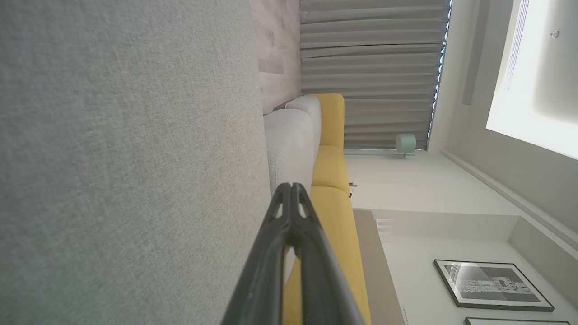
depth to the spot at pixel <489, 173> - 2.5 m
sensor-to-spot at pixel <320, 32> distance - 3.2 m
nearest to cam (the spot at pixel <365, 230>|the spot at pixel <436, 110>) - the spot at pixel <365, 230>
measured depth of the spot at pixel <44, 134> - 0.1 m
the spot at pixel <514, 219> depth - 1.8 m
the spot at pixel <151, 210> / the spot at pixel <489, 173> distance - 3.4 m
